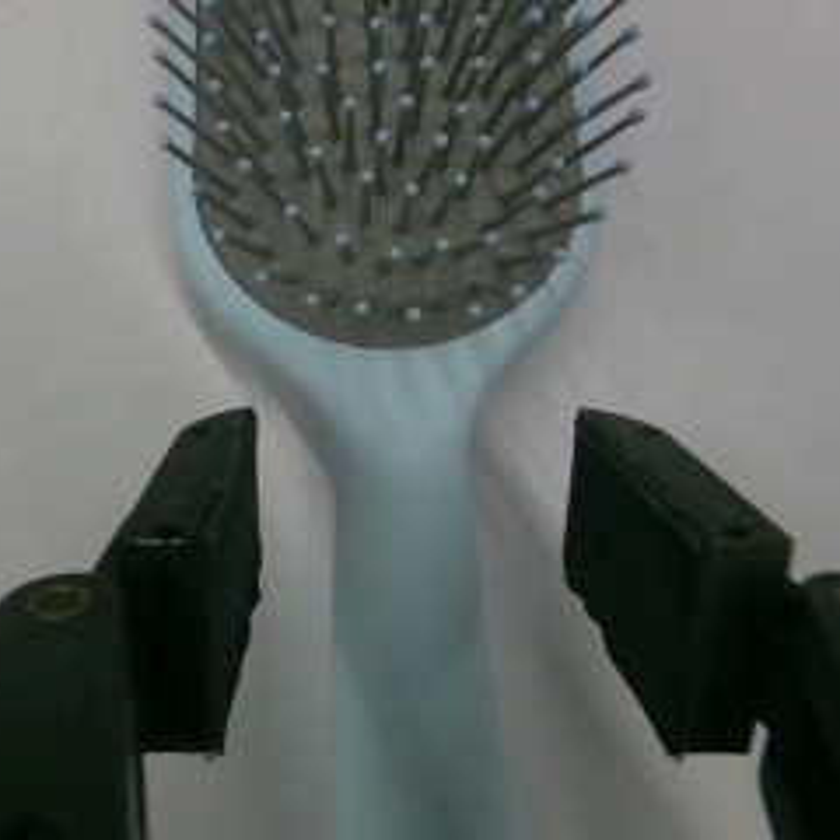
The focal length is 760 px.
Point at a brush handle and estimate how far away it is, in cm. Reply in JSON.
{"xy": [418, 743], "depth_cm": 11.8}
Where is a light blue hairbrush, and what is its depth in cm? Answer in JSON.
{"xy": [393, 131], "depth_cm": 12.0}
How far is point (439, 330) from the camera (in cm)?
12.0
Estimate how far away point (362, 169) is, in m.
0.120
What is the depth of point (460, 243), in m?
0.120
